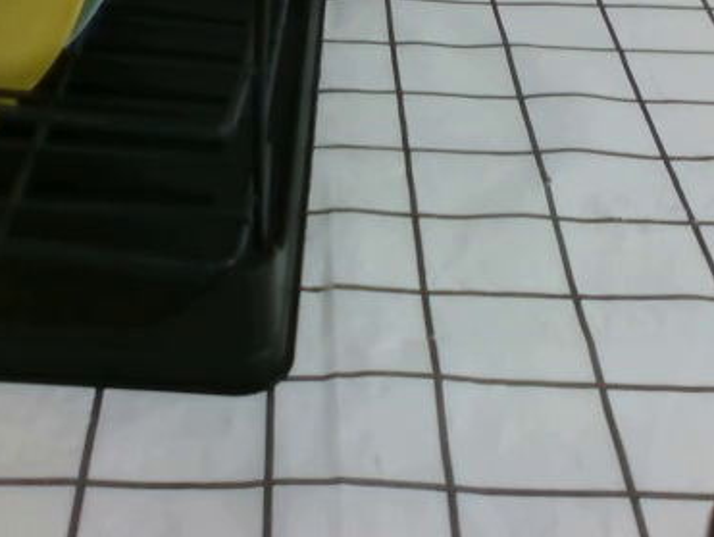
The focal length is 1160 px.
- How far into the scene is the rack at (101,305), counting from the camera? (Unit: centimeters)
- Roughly 35.0cm
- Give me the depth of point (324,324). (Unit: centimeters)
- Roughly 38.7cm
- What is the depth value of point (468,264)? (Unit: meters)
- Roughly 0.417m
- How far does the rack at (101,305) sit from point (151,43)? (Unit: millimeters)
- Roughly 177mm
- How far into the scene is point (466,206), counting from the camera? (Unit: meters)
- Roughly 0.441m
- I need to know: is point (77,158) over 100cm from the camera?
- No
